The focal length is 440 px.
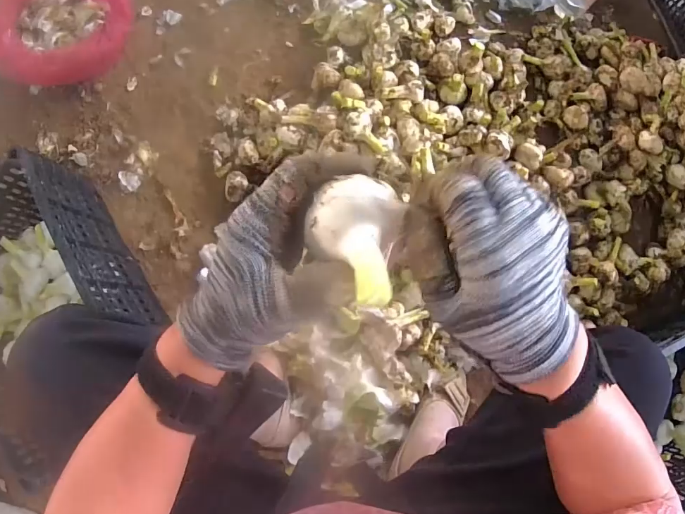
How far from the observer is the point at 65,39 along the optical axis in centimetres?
64.6

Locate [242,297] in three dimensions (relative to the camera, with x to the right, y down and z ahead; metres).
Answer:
(-0.050, 0.020, 0.213)

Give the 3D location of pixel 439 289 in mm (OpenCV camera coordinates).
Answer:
(49, 16, 215)

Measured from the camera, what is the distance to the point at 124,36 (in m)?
0.67

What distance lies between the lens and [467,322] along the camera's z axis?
8.15 inches

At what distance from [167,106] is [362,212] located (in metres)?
0.63

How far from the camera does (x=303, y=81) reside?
2.324 ft

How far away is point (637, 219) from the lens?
29.11 inches

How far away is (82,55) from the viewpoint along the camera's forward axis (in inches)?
25.83

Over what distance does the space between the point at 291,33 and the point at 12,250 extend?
60.4 centimetres

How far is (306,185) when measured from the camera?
0.744 feet

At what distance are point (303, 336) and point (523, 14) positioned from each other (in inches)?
31.20

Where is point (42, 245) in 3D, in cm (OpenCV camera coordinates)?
(-51.0, -3.5, 61.3)

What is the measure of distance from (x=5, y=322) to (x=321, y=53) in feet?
2.29

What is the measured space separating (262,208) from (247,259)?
1.07 inches

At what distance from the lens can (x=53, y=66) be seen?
26.09 inches

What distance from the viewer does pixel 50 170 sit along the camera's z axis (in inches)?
21.04
